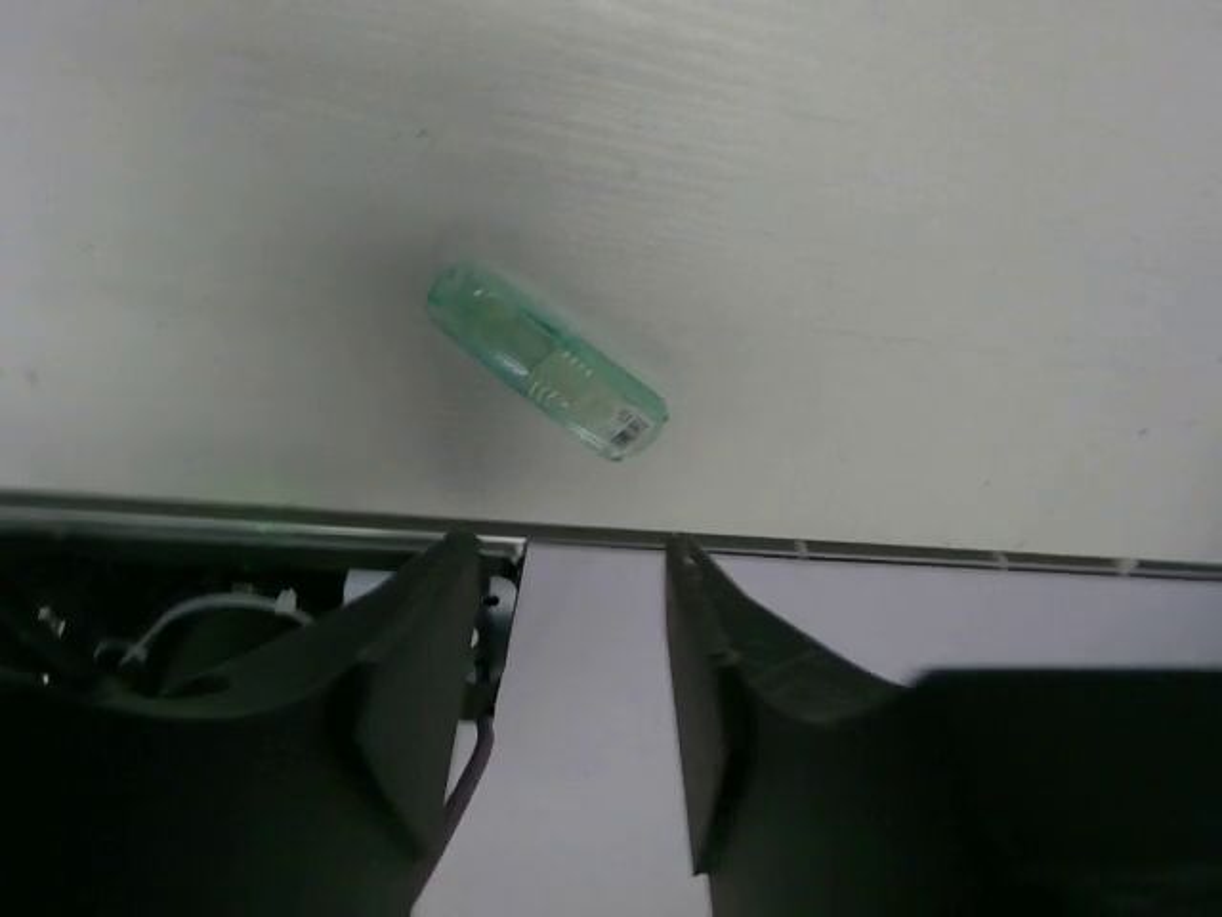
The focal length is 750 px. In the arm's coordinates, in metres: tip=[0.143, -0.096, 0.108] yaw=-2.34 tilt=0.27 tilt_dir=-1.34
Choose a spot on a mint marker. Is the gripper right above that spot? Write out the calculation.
Mint marker: at (547, 362)
Spot straight below the gripper: (536, 334)
Error right in the picture ≈ 0.002 m
Error up in the picture ≈ -0.008 m
Picture right, in the arm's axes = (cos(yaw), sin(yaw)) = (cos(-2.34), sin(-2.34)) = (-0.696, -0.718)
Picture up, in the arm's axes = (-sin(yaw), cos(yaw)) = (0.718, -0.696)
Move = error right × picture right + error up × picture up = 0.002 × (-0.696, -0.718) + (-0.008) × (0.718, -0.696) = (-0.007, 0.004) m
Goal = tip + move = (0.143, -0.096) + (-0.007, 0.004) = (0.136, -0.092) m
Length of the move = √((-0.007)² + 0.004²) = 0.008 m
Lined up (within 0.02 m)? 0.008 < 0.02, so yes
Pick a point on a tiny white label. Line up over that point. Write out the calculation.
Tiny white label: at (625, 425)
Spot straight below the gripper: (536, 334)
Error right in the picture ≈ 0.026 m
Error up in the picture ≈ -0.032 m
Picture right, in the arm's axes = (cos(yaw), sin(yaw)) = (cos(-2.34), sin(-2.34)) = (-0.696, -0.718)
Picture up, in the arm's axes = (-sin(yaw), cos(yaw)) = (0.718, -0.696)
Move = error right × picture right + error up × picture up = 0.026 × (-0.696, -0.718) + (-0.032) × (0.718, -0.696) = (-0.041, 0.004) m
Goal = tip + move = (0.143, -0.096) + (-0.041, 0.004) = (0.102, -0.092) m
Length of the move = √((-0.041)² + 0.004²) = 0.041 m
Lined up before moving (within 0.02 m)? 0.041 ≥ 0.02, so no
